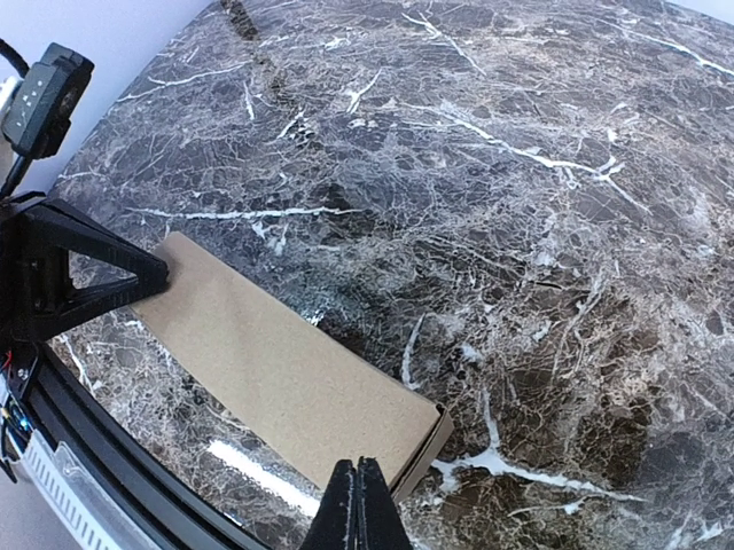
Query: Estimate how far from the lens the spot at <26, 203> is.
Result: I'd say 151 millimeters.
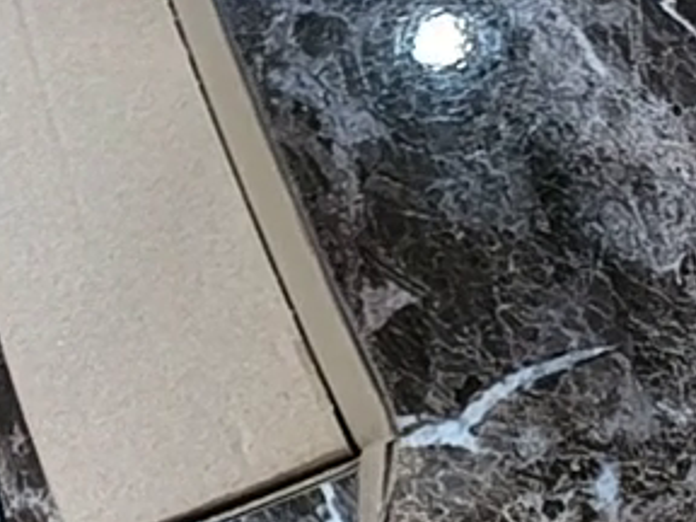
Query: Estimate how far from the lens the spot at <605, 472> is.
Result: I'd say 211 millimeters.
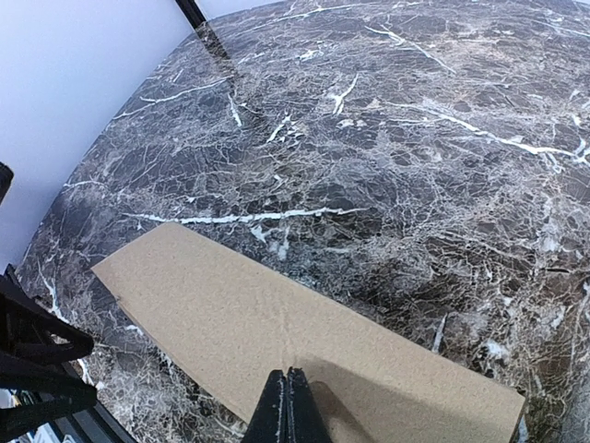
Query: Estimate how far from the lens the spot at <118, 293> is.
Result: I'd say 134 millimeters.
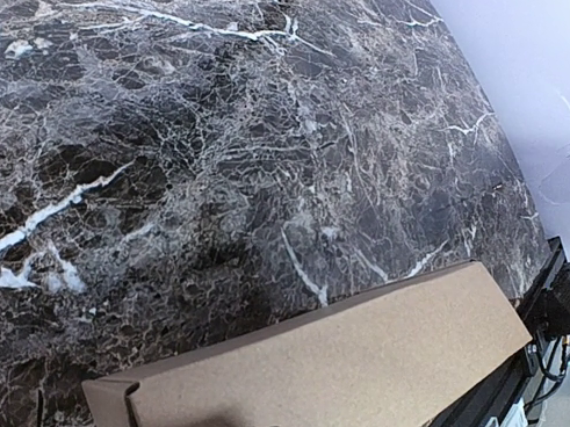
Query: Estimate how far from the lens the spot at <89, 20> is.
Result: I'd say 209 millimeters.
